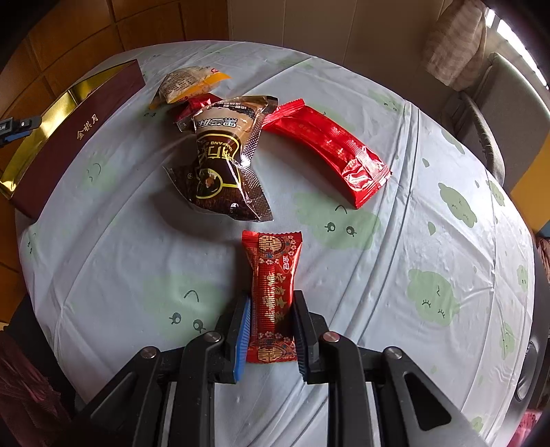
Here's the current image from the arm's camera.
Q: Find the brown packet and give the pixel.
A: (219,162)
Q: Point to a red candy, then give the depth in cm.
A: (273,292), 10.6 cm
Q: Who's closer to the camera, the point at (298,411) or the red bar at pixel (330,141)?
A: the point at (298,411)
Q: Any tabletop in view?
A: yes
